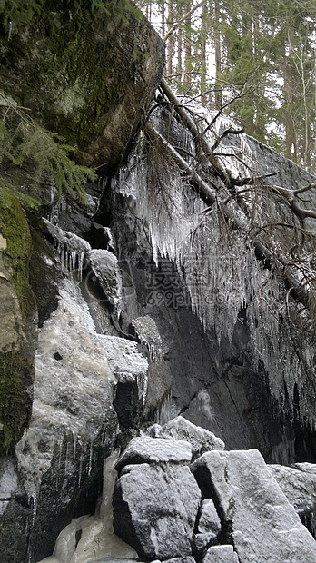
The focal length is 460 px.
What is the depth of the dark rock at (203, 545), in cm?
302.7
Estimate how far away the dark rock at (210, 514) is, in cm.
314.5
